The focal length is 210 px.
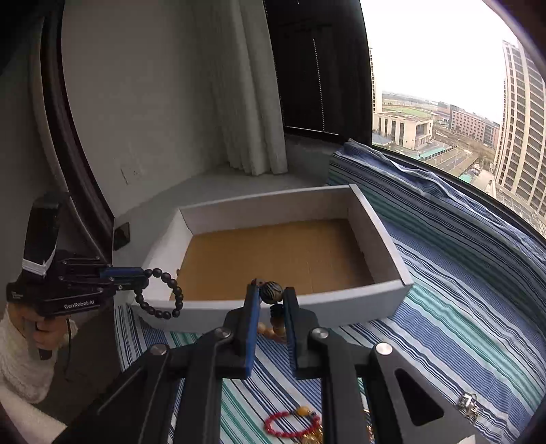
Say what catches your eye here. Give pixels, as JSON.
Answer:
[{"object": "red bead bracelet", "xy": [287, 423]}, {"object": "wooden bead bracelet", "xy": [271, 307]}]

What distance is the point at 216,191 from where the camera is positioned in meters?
0.776

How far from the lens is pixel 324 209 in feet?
1.685

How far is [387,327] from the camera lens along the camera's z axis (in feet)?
0.966

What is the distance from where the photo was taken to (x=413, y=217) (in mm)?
441

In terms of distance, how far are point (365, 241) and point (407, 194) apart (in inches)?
7.23

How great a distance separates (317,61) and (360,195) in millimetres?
548

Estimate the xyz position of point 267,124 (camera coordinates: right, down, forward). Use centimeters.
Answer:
(-1.5, -39.7, 68.7)

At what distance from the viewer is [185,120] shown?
82.6cm

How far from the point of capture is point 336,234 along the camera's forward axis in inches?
19.04

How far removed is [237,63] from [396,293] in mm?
802

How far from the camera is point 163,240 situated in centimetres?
43.9

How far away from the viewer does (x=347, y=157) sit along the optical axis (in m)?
0.565

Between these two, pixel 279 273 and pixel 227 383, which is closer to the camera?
pixel 227 383

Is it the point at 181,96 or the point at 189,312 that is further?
the point at 181,96

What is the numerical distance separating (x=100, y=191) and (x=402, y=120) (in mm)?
1169

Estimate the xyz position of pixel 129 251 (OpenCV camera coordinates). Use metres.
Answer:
(-0.480, 0.059, 0.588)

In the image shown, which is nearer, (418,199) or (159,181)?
(418,199)
